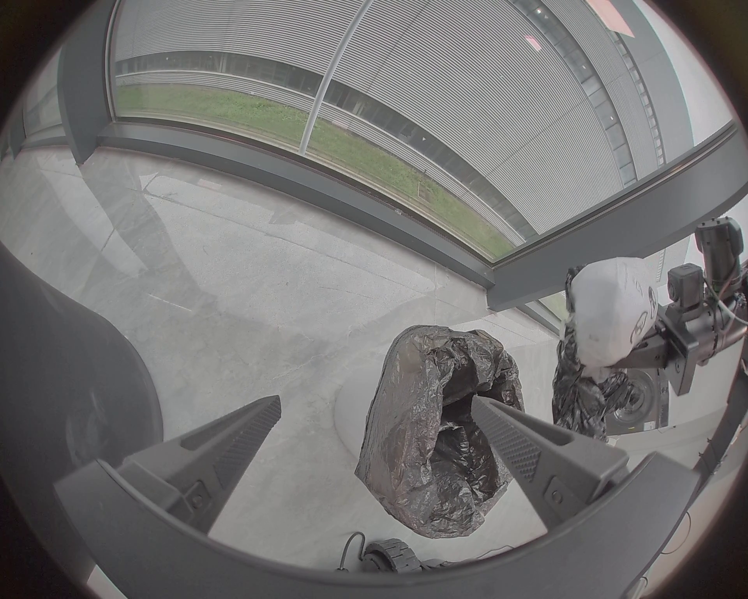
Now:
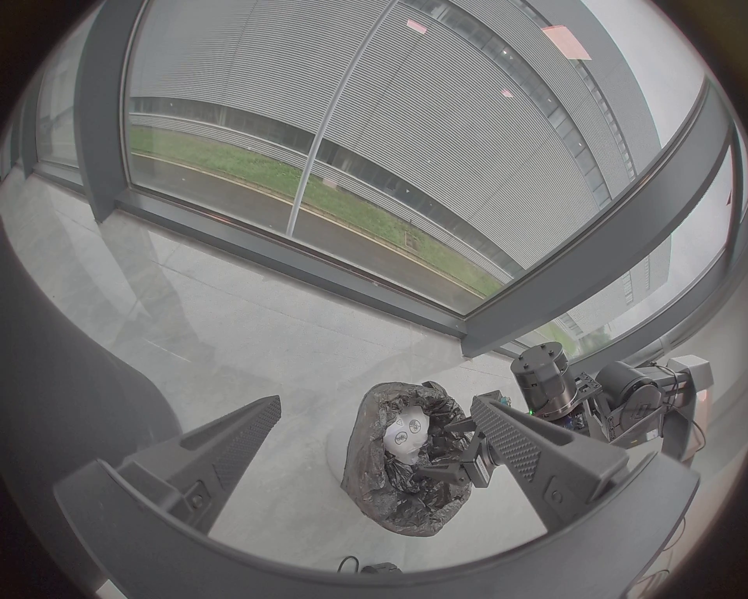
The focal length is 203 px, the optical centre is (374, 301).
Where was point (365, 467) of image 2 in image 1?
[403, 456]
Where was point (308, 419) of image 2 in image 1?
[312, 371]
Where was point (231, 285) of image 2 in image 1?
[220, 207]
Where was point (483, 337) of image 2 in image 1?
[508, 291]
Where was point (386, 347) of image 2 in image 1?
[408, 288]
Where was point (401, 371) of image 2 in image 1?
[424, 318]
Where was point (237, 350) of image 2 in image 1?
[224, 283]
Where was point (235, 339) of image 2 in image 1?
[221, 269]
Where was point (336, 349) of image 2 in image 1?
[349, 285]
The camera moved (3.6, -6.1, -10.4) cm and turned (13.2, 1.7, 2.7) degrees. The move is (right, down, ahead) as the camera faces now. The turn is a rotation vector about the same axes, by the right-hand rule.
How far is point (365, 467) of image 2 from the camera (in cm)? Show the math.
Match in image 1: (403, 456)
Lens distortion: too large to triangulate
Depth ≈ 21.4 cm
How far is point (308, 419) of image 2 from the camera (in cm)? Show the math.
Match in image 1: (312, 371)
Lens distortion: too large to triangulate
Depth ≈ 41.0 cm
